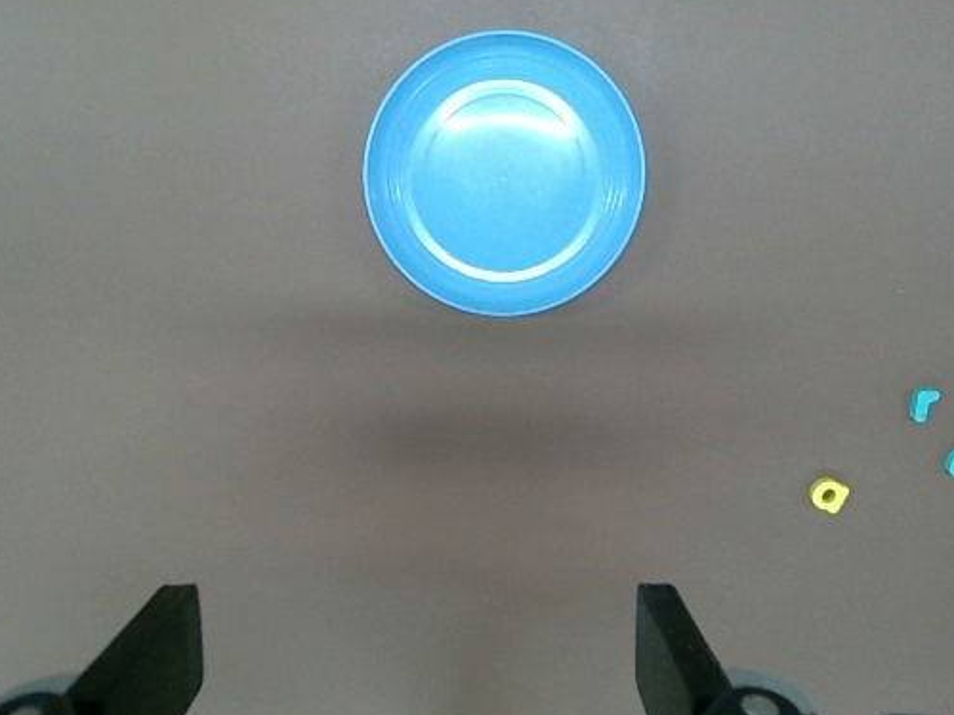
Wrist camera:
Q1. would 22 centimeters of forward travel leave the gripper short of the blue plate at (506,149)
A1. yes

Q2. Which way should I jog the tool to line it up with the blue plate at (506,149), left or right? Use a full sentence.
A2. The blue plate at (506,149) is positioned to the gripper's right.

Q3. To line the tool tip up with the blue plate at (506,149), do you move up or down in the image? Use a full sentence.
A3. For pointing at the blue plate at (506,149), the required shift in the wrist image is up.

